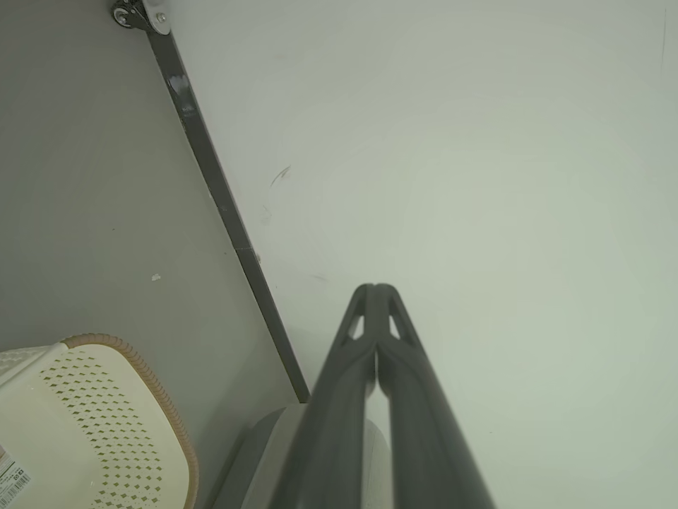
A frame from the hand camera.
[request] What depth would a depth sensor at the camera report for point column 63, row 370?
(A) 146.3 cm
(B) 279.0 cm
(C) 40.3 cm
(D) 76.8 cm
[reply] C
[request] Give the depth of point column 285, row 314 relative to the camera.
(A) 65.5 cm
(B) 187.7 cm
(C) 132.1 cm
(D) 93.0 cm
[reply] D
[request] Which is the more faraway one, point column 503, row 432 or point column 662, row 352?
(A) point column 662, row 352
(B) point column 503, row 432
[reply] B
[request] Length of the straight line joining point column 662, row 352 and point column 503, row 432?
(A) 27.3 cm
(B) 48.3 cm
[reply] B
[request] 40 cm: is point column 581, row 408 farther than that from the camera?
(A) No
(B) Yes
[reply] B
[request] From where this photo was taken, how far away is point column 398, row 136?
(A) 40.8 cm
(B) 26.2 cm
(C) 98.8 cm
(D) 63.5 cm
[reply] D
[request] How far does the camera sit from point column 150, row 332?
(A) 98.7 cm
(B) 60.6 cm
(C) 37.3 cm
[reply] B
